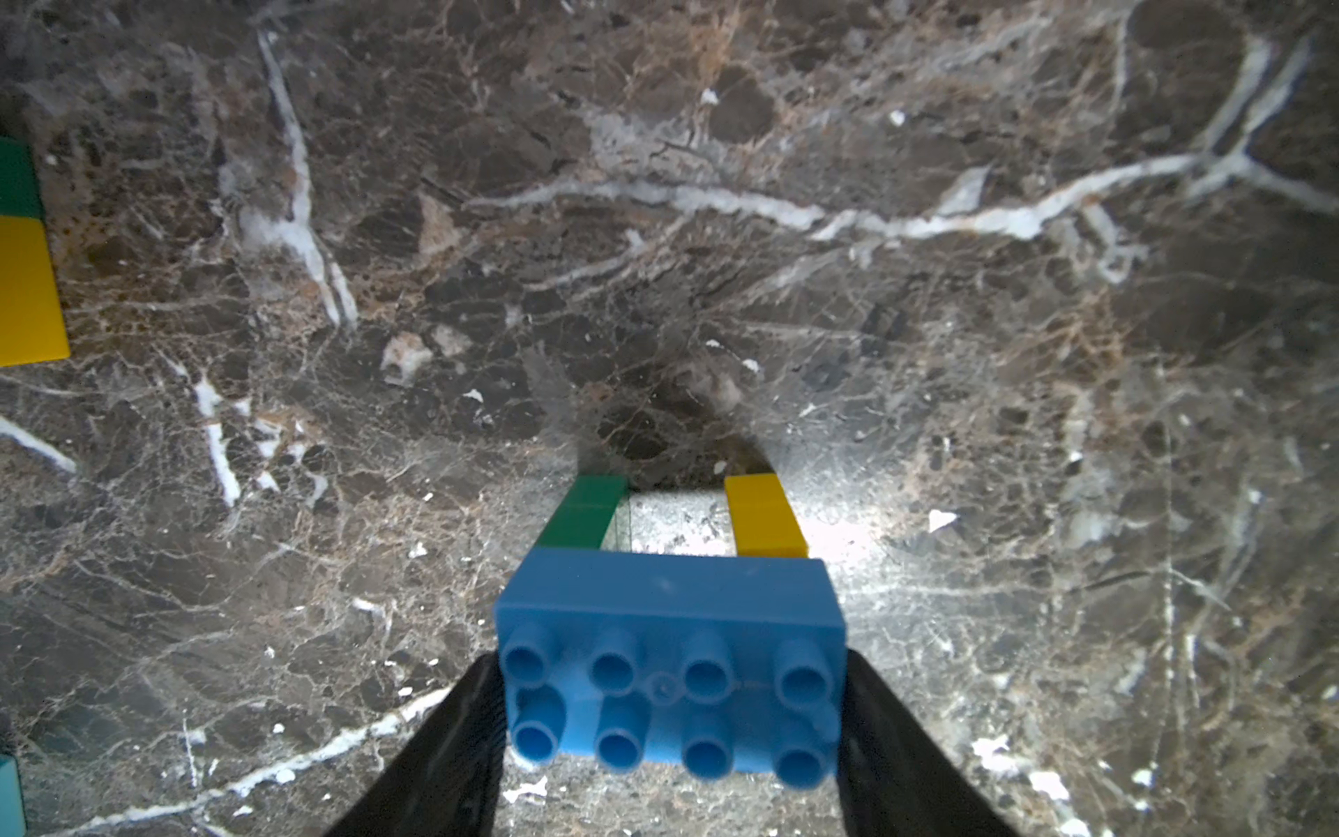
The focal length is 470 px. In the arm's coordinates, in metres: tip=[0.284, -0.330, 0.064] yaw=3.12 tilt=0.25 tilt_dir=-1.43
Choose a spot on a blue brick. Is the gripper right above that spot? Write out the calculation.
Blue brick: pixel (671, 658)
Spot straight below the gripper: (658, 671)
Gap right in the image ≈ 0.003 m
Gap up in the image ≈ 0.012 m
Image right, in the arm's axes = (cos(yaw), sin(yaw)) = (cos(3.12), sin(3.12)) = (-1.000, 0.022)
Image up, in the arm's axes = (-sin(yaw), cos(yaw)) = (-0.022, -1.000)
Move = gap right · image right + gap up · image up = 0.003 · (-1.000, 0.022) + 0.012 · (-0.022, -1.000) = (-0.003, -0.012) m
Target = tip + move = (0.284, -0.330) + (-0.003, -0.012) = (0.281, -0.342) m
Length of the move = √((-0.003)² + (-0.012)²) = 0.012 m
Lined up (within 0.02 m)? 0.012 < 0.02, so yes
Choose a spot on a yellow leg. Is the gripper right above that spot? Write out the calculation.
Yellow leg: pixel (769, 536)
Spot straight below the gripper: (658, 671)
Gap right in the image ≈ 0.025 m
Gap up in the image ≈ 0.019 m
Image right, in the arm's axes = (cos(yaw), sin(yaw)) = (cos(3.12), sin(3.12)) = (-1.000, 0.022)
Image up, in the arm's axes = (-sin(yaw), cos(yaw)) = (-0.022, -1.000)
Move = gap right · image right + gap up · image up = 0.025 · (-1.000, 0.022) + 0.019 · (-0.022, -1.000) = (-0.025, -0.018) m
Target = tip + move = (0.284, -0.330) + (-0.025, -0.018) = (0.259, -0.348) m
Length of the move = √((-0.025)² + (-0.018)²) = 0.031 m
Lined up (within 0.02 m)? 0.031 ≥ 0.02, so no
